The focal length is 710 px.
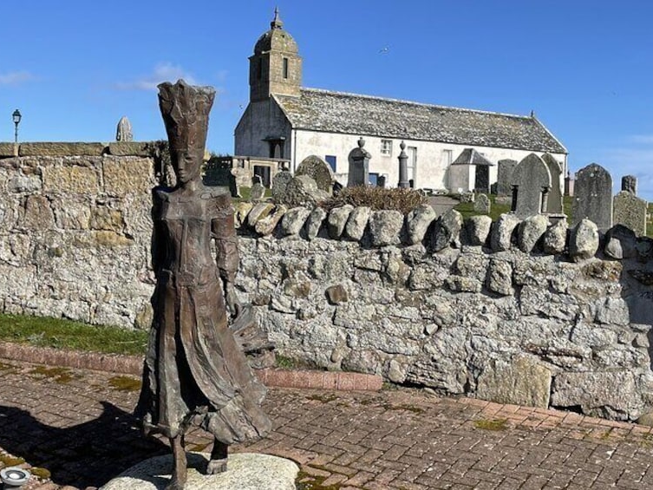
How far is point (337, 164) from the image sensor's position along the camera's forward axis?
40.4 metres

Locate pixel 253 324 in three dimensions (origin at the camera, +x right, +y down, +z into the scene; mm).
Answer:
(-443, 485, 4328)

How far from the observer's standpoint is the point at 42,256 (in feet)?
27.9

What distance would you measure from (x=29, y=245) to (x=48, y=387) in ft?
9.20

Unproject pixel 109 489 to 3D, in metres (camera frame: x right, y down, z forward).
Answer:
(-1.23, 1.39, 4.03)

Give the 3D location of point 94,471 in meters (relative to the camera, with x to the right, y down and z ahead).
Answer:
(-1.49, 1.46, 4.58)

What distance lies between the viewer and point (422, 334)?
20.8ft

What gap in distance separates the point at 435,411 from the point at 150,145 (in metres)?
4.25

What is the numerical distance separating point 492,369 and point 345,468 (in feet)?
6.55

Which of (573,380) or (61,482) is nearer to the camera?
(61,482)

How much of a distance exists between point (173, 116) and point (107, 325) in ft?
16.6

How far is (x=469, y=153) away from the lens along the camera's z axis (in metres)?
44.0

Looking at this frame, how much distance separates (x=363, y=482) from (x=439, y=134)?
41551 mm

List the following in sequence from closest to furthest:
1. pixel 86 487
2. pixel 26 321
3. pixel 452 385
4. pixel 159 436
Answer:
1. pixel 86 487
2. pixel 159 436
3. pixel 452 385
4. pixel 26 321

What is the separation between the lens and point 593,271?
5.64 metres

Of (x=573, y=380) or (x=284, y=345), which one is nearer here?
(x=573, y=380)

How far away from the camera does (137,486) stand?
4.03m

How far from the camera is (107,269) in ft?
26.8

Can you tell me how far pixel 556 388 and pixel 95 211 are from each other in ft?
17.4

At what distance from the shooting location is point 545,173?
15631mm

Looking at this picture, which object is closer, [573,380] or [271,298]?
[573,380]

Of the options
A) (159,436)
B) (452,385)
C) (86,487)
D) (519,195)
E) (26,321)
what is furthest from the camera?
(519,195)

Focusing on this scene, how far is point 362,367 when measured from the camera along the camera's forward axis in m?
6.61
